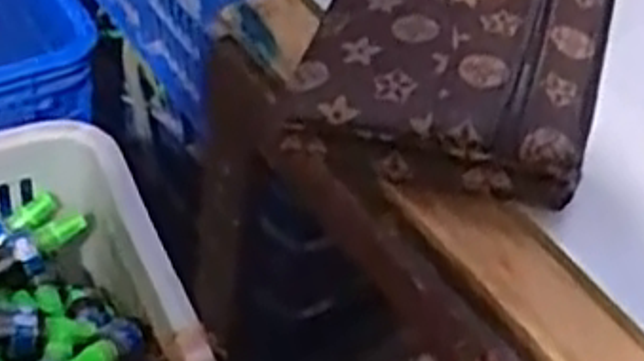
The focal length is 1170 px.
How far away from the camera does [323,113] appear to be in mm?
454

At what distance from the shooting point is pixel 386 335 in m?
1.036

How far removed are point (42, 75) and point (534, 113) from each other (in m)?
0.502

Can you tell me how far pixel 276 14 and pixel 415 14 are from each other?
102 millimetres

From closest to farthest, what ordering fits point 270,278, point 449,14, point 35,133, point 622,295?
point 622,295 → point 449,14 → point 35,133 → point 270,278

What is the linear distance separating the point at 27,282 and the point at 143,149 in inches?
9.52

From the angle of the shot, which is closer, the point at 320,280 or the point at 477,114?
the point at 477,114

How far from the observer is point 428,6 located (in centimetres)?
49.9

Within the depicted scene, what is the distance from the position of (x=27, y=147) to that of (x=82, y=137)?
3.8 centimetres

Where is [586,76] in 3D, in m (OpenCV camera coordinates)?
(0.110, -0.043, 0.491)

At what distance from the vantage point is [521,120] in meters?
0.454

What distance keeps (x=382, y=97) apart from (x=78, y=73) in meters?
0.469

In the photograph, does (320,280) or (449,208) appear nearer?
(449,208)

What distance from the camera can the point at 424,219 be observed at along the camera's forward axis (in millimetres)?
471

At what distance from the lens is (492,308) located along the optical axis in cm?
45.3

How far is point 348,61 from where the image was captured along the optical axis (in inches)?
18.77

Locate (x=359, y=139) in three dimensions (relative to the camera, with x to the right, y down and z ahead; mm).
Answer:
(15, -16, 459)

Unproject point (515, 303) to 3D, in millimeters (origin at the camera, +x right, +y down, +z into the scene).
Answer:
(74, 47, 452)

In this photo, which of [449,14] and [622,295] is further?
[449,14]

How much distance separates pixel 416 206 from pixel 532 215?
0.046m

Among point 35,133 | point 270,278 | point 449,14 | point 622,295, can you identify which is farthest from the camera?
point 270,278

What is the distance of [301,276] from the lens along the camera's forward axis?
94.1 cm

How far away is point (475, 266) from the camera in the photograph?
461 millimetres
